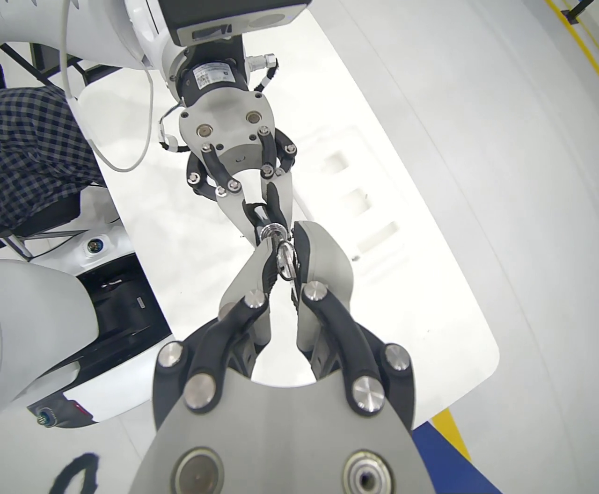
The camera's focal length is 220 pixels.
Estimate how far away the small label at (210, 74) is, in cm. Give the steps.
True span ≈ 3.0 cm
Opposite edges: (195, 78), (230, 70)
Apparent span = √((230 - 195)² + (78 - 70)²) = 36 px
Depth = focal length · true span / apparent span = 220 · 3.0 / 36 = 18.3 cm
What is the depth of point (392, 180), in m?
0.47
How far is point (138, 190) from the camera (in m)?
0.46
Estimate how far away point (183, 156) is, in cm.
46.9
